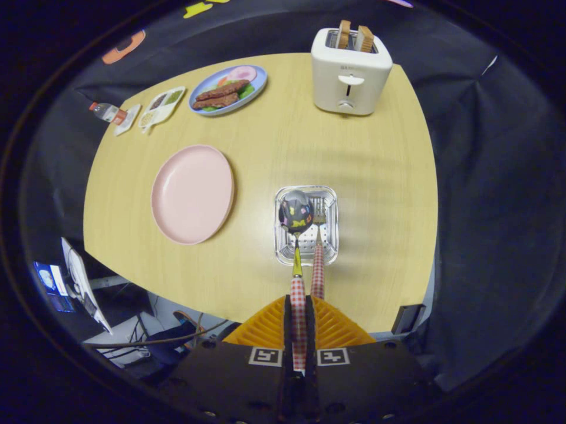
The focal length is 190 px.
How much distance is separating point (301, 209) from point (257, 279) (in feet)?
0.67

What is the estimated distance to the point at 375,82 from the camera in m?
0.20

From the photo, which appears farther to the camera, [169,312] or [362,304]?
[169,312]

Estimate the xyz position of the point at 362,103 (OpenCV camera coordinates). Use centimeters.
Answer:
(13.5, -22.7, 26.4)

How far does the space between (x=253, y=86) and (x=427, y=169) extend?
446mm

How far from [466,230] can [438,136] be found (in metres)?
0.56

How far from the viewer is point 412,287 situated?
10.18 inches

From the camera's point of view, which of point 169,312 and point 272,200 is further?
point 169,312

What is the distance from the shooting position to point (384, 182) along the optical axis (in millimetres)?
298

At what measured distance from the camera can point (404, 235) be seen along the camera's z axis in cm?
27.8

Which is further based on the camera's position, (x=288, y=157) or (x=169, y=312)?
(x=169, y=312)

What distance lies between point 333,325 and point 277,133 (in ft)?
1.19

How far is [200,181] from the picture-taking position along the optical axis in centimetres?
34.6

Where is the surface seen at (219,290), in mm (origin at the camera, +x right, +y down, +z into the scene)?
(-125, 167, 318)

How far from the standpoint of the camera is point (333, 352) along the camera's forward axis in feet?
0.19

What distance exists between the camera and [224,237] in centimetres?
33.0

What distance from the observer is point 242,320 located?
303 mm
